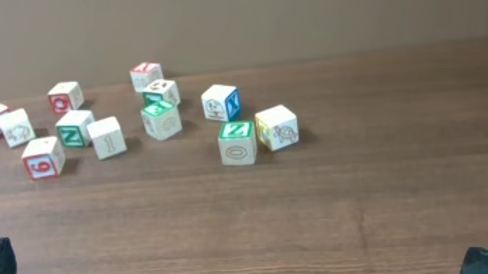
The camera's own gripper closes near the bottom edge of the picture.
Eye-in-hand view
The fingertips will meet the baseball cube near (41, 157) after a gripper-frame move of 19.6 centimetres to the left, 16.7 centimetres down and 31.6 centimetres forward.
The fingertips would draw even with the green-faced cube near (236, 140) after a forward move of 29.9 centimetres.
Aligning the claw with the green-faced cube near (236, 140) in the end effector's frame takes 0.2 centimetres to the left and 13.7 centimetres down.
